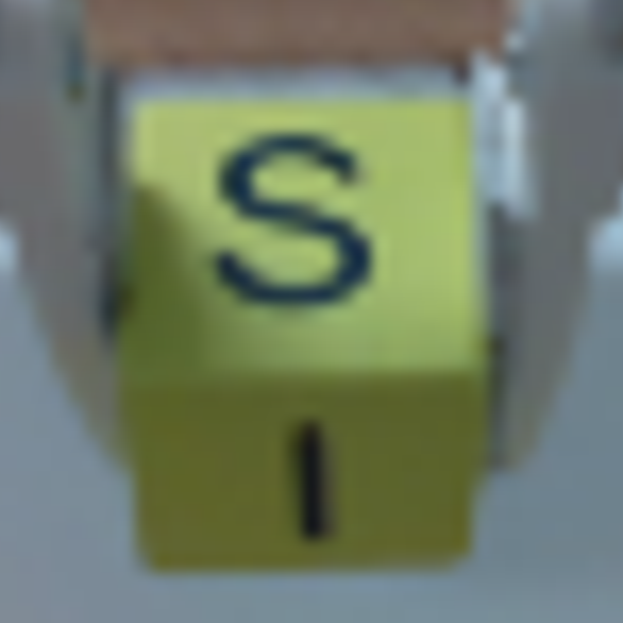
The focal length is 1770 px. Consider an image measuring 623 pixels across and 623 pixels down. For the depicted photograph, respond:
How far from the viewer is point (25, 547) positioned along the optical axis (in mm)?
251

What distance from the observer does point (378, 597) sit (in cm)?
24.8

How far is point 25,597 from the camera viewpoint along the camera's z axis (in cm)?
25.3

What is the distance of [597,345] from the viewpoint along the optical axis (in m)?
0.24

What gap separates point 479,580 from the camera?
24.6 cm

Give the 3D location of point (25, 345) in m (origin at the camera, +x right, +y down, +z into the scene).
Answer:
(-0.039, 0.005, 0.244)

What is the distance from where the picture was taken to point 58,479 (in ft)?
0.81

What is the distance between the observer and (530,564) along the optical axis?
245 mm

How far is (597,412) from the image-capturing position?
0.24 metres

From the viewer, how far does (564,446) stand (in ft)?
0.79
